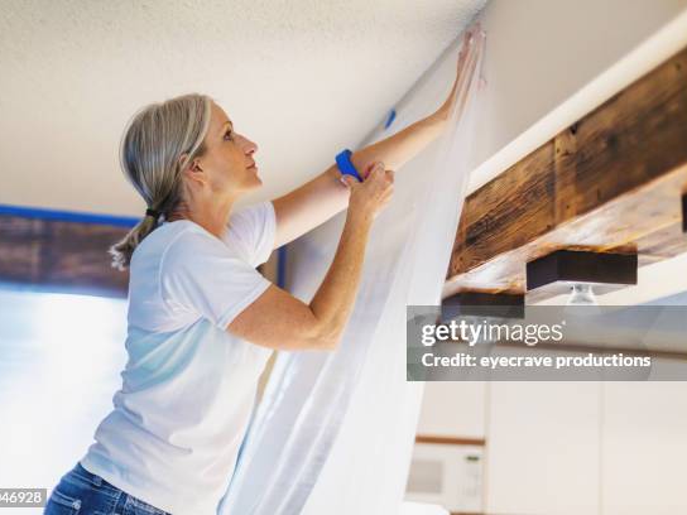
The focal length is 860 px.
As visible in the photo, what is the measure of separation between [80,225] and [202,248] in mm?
2622

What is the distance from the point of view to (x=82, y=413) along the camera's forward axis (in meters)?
3.60

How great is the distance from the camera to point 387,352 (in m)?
1.66

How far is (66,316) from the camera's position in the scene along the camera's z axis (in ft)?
12.2

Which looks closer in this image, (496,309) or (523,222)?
(523,222)

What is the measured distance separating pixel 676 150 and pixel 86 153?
221 centimetres

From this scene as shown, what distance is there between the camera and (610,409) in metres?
4.02

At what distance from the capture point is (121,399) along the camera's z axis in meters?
1.44

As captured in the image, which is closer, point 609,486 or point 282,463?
point 282,463

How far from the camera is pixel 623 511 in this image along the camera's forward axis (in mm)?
3957

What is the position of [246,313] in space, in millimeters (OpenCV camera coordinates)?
(-145, 84, 1293)

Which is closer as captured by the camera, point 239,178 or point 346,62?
point 239,178

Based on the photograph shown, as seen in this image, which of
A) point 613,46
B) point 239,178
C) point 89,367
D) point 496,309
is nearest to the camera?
point 613,46

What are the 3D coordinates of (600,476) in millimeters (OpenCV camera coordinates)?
(1174, 1001, 3956)

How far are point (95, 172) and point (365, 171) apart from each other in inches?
67.7

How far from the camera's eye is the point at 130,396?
1.42 metres

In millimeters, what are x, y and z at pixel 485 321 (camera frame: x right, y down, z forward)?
(390, 175, 2374)

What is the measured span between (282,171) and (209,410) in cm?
168

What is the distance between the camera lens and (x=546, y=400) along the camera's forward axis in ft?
13.0

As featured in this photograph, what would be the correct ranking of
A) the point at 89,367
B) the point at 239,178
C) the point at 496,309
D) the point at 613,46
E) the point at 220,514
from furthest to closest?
the point at 89,367 → the point at 496,309 → the point at 220,514 → the point at 239,178 → the point at 613,46

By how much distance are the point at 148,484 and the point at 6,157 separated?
1966 millimetres

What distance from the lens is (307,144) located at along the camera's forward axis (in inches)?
107

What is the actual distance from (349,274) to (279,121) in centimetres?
129
